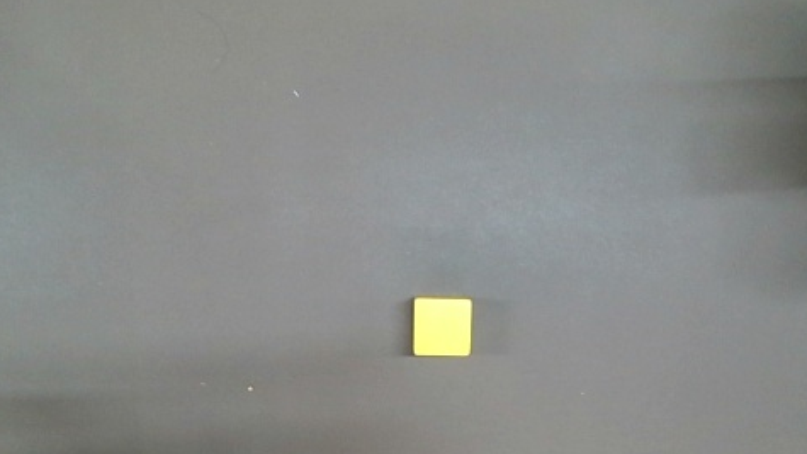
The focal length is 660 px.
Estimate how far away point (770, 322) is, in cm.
61.7
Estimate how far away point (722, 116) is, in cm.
60.1
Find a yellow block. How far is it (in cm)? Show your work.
Position in the image: (442, 318)
Opposite edges: (413, 327), (471, 327)
Size in the image = 471 − 413 = 58 px
Actual size ≈ 5.0 cm
Distance = focal length × actual size / size in the image = 660 × 5.0 / 58 = 56.9 cm
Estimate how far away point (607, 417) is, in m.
0.62
